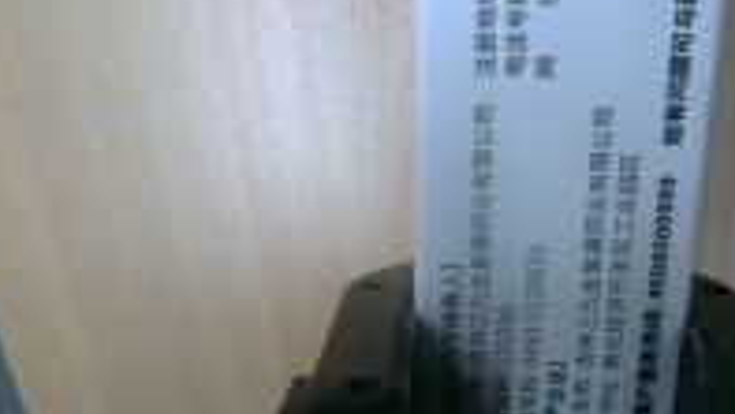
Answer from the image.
Please tell me the depth of the carton seen at <561, 315> as seen from the camera. In mm, please. Answer in JSON.
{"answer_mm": 87}
Relative to the camera, is the spot at pixel <434, 337> farther off than the spot at pixel <110, 330>? Answer in JSON.
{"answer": false}
the spot at pixel <154, 136> or the spot at pixel <606, 87> nearer to camera
Answer in JSON.
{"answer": "spot at pixel <606, 87>"}
If I'm looking through this camera, how far away is the spot at pixel <471, 386>? In mm, please. Answer in JSON.
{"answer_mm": 90}
please estimate depth for the spot at pixel <621, 169>
In mm, please. Answer in JSON.
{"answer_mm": 83}
